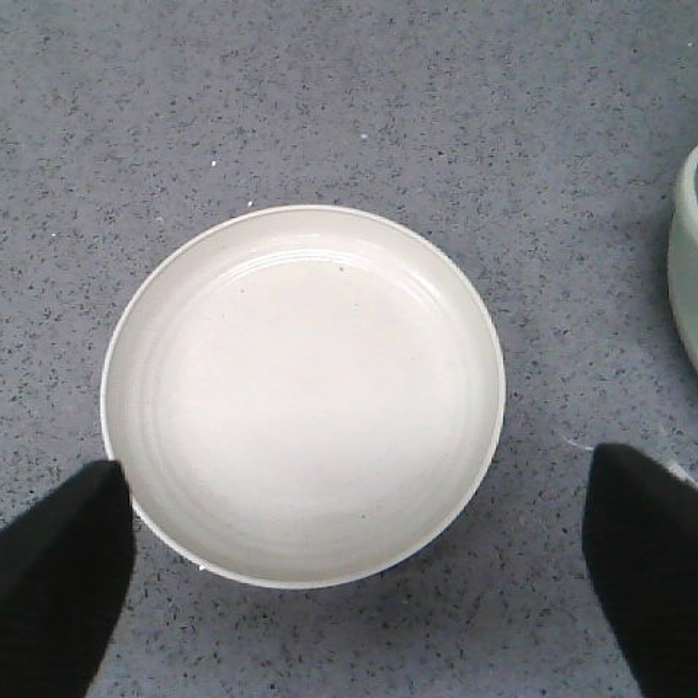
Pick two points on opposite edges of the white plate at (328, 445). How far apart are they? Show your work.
Physical size ≈ 19.4 cm
Edges: (218, 225), (389, 566)
Size in pixels = sqrt((389 - 218)^2 + (566 - 225)^2) = 381 px
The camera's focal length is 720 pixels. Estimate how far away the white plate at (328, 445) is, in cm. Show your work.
Distance = focal length * physical size / size in pixels = 720 * 19.4 / 381 = 36.7 cm
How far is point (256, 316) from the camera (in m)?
0.39
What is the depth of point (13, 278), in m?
0.41
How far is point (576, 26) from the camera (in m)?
0.49
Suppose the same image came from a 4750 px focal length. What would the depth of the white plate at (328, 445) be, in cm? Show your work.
Distance = focal length * physical size / size in pixels = 4750 * 19.4 / 381 = 241.9 cm
